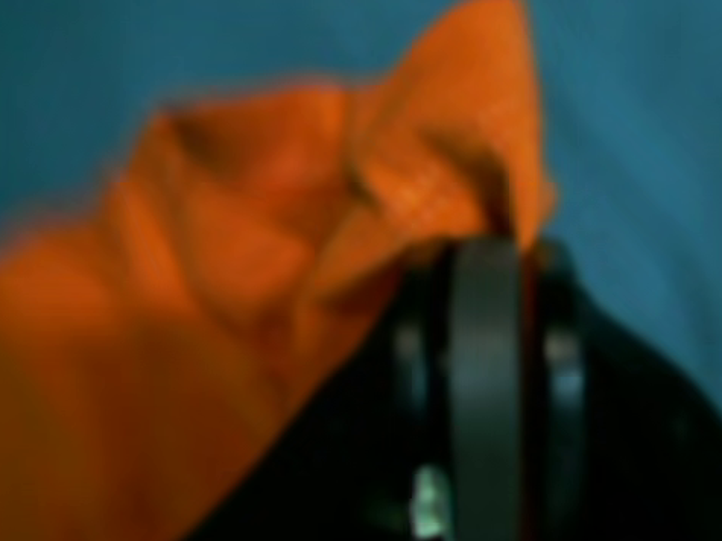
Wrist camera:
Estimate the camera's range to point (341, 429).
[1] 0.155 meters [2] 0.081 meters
2
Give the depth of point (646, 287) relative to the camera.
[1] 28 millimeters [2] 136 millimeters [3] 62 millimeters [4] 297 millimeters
2
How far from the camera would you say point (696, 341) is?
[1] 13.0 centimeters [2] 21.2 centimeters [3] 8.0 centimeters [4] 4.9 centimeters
1
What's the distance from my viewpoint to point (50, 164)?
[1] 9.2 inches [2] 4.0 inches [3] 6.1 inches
1
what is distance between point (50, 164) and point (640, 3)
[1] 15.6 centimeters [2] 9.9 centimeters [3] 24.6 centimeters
1
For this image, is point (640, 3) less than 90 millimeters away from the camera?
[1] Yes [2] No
2
